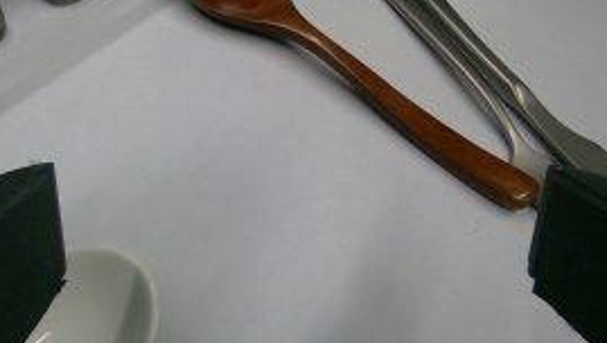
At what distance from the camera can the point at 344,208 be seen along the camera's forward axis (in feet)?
0.53

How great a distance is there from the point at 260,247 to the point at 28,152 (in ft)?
0.27

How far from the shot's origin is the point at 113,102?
0.563 feet

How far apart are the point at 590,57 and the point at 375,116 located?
0.12 metres

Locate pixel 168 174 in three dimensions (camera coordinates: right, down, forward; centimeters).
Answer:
(-4.4, 0.1, 15.7)

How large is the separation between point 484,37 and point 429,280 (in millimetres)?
139

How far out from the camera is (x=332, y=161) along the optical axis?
6.82 inches

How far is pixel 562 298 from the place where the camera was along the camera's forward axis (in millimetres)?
83

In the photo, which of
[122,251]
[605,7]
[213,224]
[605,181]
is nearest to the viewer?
[605,181]

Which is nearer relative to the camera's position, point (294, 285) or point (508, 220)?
point (294, 285)

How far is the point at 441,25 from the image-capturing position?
234mm

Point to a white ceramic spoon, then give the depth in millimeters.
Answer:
(80, 341), 120 millimeters

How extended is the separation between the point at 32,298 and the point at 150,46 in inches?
5.56

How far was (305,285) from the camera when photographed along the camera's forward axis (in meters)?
0.14

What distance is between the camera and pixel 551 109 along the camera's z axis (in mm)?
214

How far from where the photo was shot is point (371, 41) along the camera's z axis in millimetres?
222

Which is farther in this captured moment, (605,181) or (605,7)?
(605,7)

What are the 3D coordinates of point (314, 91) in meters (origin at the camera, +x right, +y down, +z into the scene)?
(0.004, -0.032, 0.194)
